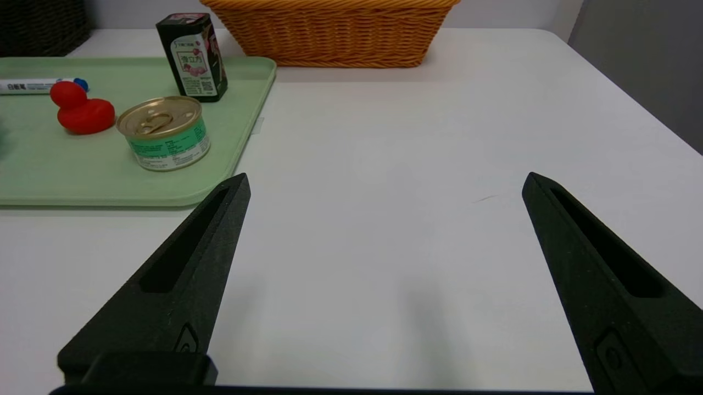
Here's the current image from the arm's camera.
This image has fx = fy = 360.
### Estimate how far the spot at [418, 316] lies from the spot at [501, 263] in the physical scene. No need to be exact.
In the real scene, the spot at [501, 263] and the spot at [418, 316] are separated by 7 cm, point to point.

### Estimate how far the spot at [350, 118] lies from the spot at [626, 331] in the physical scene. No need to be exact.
In the real scene, the spot at [626, 331] and the spot at [350, 118] are separated by 31 cm, point to point.

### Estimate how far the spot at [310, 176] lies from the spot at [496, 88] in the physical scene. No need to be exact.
In the real scene, the spot at [496, 88] and the spot at [310, 176] are separated by 25 cm, point to point.

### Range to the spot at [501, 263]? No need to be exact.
The spot at [501, 263] lies at roughly 23 cm from the camera.

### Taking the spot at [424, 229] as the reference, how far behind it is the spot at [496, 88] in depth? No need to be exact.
The spot at [496, 88] is farther from the camera than the spot at [424, 229] by 16 cm.

